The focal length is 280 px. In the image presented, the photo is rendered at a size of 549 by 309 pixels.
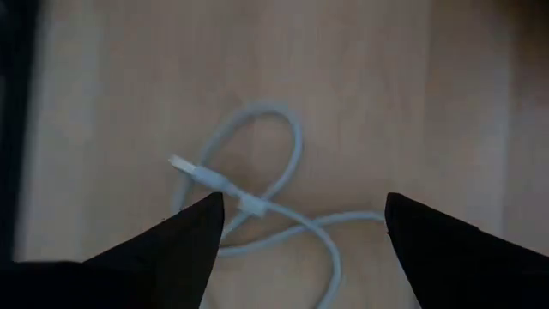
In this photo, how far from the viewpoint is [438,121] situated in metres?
0.147

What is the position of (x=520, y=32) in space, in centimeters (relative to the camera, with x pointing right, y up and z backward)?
(13.0, 6.6, -14.7)

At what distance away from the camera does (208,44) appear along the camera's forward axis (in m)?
0.151

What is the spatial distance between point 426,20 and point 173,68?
0.455ft

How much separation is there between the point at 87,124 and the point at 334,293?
0.529 feet

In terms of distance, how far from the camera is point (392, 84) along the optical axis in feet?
0.487

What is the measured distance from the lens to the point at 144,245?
0.064m

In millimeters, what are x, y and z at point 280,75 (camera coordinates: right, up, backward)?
(2, 43, -150)

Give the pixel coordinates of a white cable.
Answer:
[274,184]

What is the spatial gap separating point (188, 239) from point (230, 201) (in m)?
0.075

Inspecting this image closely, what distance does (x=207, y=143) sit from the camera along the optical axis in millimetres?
150

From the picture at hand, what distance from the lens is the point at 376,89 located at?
14.9 centimetres

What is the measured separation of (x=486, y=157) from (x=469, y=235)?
0.101 meters

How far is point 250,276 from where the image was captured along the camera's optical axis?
149 mm

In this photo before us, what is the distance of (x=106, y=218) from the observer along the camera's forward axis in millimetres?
150
